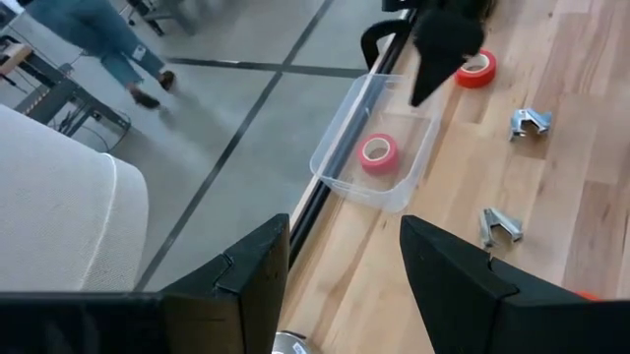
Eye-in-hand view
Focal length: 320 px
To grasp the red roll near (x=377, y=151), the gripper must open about 62 mm.
